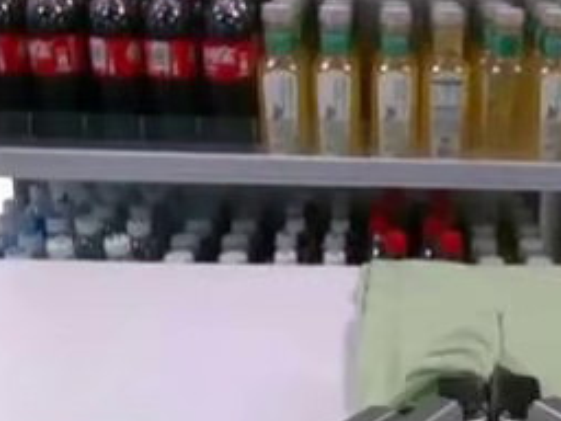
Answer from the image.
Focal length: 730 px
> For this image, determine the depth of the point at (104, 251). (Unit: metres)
Roughly 1.105 metres from the viewpoint.
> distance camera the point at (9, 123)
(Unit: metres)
That's 1.036 metres.
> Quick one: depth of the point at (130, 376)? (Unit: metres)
Looks like 0.347 metres.
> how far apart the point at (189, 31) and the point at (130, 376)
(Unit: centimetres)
I'd say 69.1 centimetres.
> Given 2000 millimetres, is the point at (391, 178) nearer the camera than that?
yes
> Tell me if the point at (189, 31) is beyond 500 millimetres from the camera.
yes
